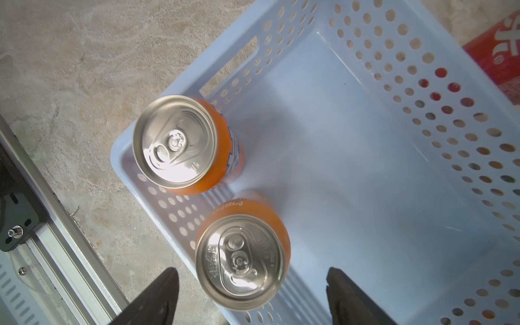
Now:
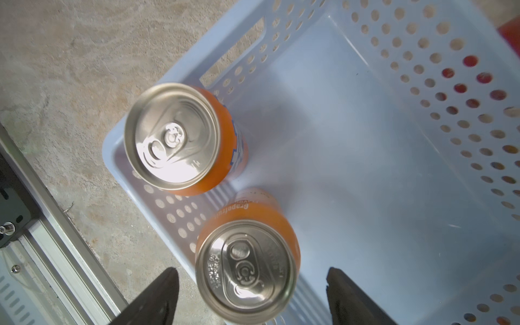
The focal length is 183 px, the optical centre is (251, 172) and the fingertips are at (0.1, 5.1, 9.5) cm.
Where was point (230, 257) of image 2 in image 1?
[226, 248]
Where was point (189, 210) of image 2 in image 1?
[189, 211]
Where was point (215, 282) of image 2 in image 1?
[213, 271]
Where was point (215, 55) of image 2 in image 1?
[214, 69]
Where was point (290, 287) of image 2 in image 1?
[280, 275]
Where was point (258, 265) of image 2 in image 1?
[251, 255]
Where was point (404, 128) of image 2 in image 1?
[390, 134]
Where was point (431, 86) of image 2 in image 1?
[410, 94]
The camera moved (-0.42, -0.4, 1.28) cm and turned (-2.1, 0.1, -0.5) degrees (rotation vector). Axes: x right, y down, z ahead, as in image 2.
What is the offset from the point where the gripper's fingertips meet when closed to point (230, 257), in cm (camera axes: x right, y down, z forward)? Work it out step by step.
Match in image 1: (226, 248)
Lens distortion: small
Corrected for the turn = (226, 248) rotated by (2.1, -0.1, 0.5) degrees = (225, 240)
Parallax in y = 240 - 257 = -17 px
Pixels from centre = 240 - 172 = 68 px
Depth = (focal length * move down - pixels from centre * move ahead) / parallax = (183 * (-0.4) - 68 * 1.28) / (-17) = (-73.2 - 87.04) / (-17) = -160.24 / (-17) = 9.4 cm
Right of the camera ≈ -1.1 cm
Down from the camera ≈ 4.1 cm
From the fingertips = (right, down, depth) - fingertips = (-1.1, 4.1, 9.4) - (0.1, 5.1, 9.5) = (-1.2, -1.0, -0.1) cm
Between the fingers? yes
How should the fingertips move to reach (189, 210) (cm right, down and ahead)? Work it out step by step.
Match in image 1: (189, 211)
Lens distortion: small
Corrected for the turn = (189, 211) rotated by (2.1, -0.1, 0.5) degrees = (189, 204)
Parallax in y = 204 - 210 = -6 px, too small to triangulate
Estimated depth ≈ 18.2 cm
Right of the camera ≈ -6.2 cm
Down from the camera ≈ 3.5 cm
From the fingertips = (right, down, depth) - fingertips = (-6.2, 3.5, 18.2) - (0.1, 5.1, 9.5) = (-6.3, -1.6, 8.7) cm
Between the fingers? no
